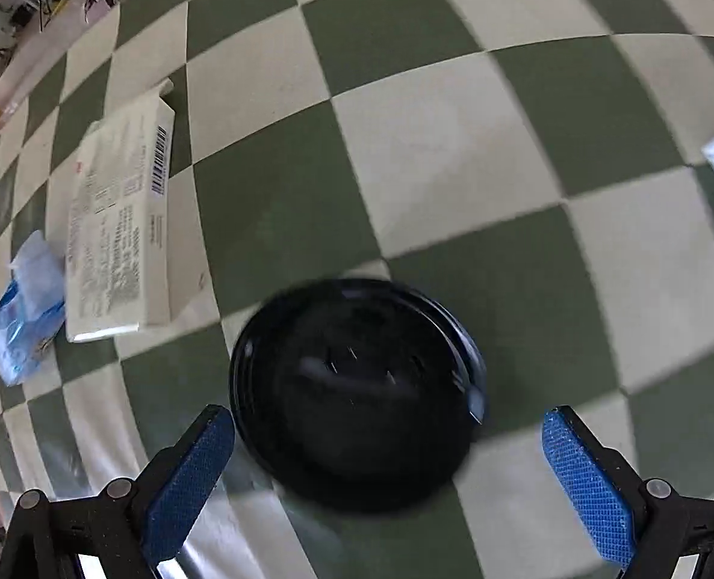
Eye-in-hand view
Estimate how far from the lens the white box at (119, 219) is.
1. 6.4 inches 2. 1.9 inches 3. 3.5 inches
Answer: 1
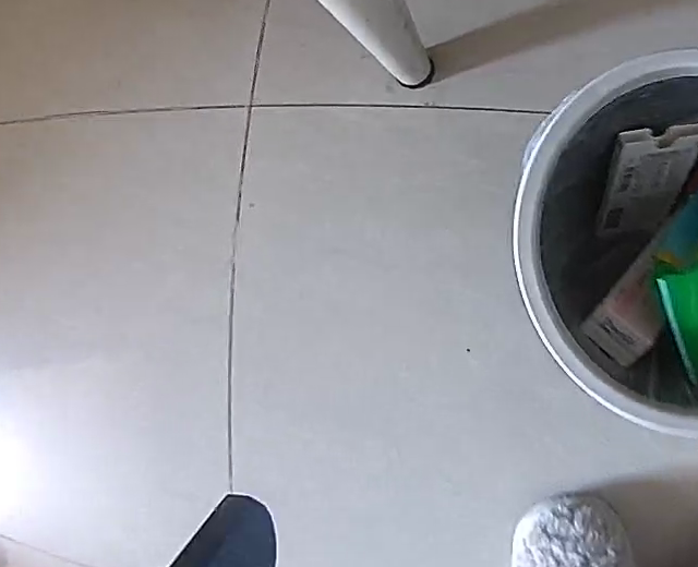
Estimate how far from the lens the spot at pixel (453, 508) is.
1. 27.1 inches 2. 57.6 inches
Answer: 1
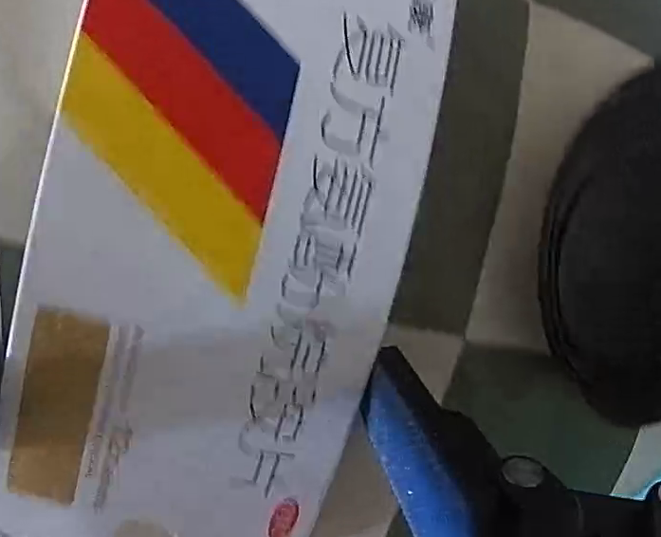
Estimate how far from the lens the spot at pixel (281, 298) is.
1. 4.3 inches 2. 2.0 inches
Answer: 1
